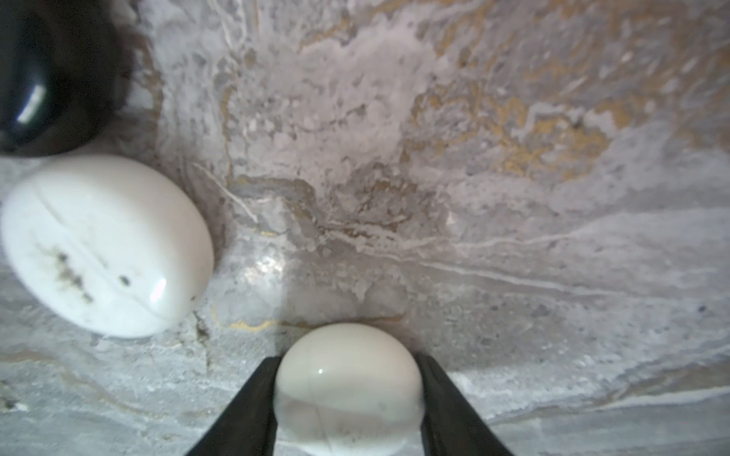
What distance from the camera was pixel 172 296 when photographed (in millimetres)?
69

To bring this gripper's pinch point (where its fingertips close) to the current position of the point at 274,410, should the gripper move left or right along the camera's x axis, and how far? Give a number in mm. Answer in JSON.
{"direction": "left", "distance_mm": 25}

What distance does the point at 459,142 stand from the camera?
0.065 m

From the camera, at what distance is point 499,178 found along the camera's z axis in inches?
2.67

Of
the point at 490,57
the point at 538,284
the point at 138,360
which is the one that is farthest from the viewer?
the point at 138,360

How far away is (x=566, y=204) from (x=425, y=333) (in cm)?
5.6

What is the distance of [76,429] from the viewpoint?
0.421 feet

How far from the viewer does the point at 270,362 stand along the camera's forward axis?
0.088 m

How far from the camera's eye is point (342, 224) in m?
0.076

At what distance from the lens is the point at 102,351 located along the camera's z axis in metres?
0.104

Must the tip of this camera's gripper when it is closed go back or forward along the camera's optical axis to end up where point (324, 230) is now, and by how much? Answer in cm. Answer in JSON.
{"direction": "back", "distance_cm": 1.9}

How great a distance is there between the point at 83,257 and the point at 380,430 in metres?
0.093

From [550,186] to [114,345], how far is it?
6.37 inches

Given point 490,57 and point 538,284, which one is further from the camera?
point 538,284

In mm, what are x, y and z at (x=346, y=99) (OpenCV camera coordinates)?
(-1, -29, 63)

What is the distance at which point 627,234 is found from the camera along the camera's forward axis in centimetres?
7.1

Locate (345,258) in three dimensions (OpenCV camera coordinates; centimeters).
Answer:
(-0.2, 1.0, 8.0)

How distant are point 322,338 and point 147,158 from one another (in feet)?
0.236

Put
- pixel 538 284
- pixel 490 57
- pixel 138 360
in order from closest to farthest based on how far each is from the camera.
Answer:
pixel 490 57
pixel 538 284
pixel 138 360

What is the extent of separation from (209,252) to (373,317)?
5.6 cm

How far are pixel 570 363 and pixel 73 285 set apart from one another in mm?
155

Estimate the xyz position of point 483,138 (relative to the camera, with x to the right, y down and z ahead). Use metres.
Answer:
(0.034, -0.020, 0.064)

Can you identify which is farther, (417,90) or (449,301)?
(449,301)

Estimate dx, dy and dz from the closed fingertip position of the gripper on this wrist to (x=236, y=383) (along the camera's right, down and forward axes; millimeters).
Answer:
(-48, 11, 11)

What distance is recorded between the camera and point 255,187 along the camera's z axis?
0.073 m

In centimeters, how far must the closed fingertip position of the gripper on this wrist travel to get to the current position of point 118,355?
9.6
